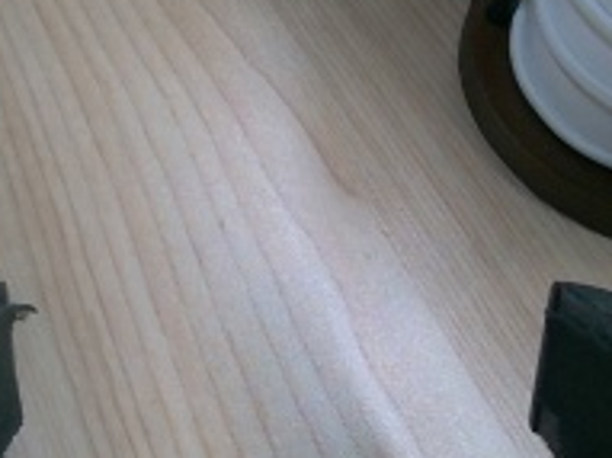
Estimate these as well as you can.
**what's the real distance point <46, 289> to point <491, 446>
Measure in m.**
0.109m.

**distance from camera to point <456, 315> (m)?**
0.168m.

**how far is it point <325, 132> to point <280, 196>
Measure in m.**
0.023m.

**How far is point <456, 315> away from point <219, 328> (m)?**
0.056m.

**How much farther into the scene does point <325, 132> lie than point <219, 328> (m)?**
0.028m.

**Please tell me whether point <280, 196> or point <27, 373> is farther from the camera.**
Point <280, 196>.

